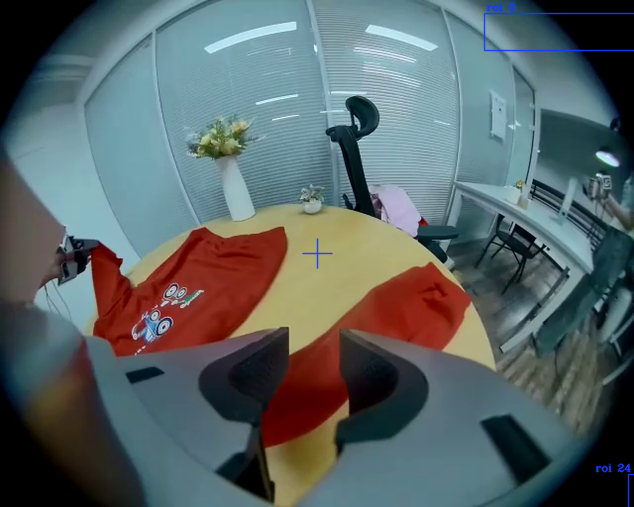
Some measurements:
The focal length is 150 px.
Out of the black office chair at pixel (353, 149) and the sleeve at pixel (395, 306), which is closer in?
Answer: the sleeve
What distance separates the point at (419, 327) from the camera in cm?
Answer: 14.0 centimetres
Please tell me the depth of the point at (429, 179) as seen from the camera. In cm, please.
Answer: 94.6 centimetres
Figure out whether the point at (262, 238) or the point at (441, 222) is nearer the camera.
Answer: the point at (262, 238)
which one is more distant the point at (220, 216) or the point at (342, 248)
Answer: the point at (220, 216)
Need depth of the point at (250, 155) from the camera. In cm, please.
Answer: 80.5 centimetres
